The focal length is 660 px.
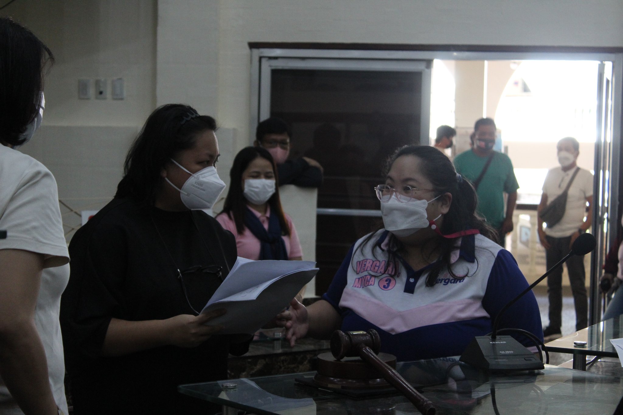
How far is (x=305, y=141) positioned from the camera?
5.92 meters

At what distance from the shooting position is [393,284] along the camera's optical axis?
2.05 meters

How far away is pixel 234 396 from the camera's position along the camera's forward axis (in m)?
1.35

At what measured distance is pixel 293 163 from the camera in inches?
199

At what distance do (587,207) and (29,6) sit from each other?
17.6 ft

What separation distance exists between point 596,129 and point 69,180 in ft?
14.9

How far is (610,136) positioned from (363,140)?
2.09 m

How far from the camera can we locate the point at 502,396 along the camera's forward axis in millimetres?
1413

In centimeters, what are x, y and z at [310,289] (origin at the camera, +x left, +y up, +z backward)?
(1, -66, -525)

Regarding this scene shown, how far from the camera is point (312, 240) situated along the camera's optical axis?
5.26m

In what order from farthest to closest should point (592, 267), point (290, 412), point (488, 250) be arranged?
point (592, 267), point (488, 250), point (290, 412)

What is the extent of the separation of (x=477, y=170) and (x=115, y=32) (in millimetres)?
3377

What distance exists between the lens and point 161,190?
203cm

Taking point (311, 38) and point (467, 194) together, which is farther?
point (311, 38)

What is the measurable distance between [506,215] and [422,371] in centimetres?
451

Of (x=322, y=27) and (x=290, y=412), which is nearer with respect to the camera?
(x=290, y=412)

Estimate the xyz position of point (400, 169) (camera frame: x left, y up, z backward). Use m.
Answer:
(-0.31, 0.13, -2.26)

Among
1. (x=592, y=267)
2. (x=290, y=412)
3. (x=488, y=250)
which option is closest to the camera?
(x=290, y=412)

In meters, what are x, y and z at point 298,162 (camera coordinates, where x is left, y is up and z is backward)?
(0.10, 0.35, -5.08)

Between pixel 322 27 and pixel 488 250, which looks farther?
pixel 322 27

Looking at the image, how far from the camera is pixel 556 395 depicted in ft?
4.72

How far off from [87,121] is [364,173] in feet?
8.16

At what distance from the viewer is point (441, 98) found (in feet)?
37.0
